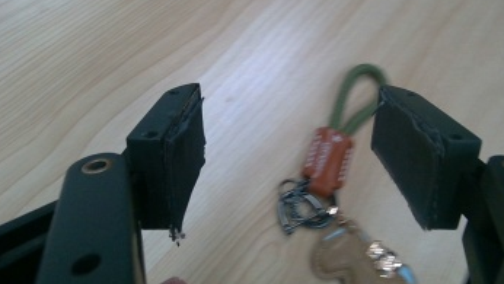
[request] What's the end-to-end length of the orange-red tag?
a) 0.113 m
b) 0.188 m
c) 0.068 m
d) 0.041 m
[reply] d
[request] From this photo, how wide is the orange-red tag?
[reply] 0.025 m
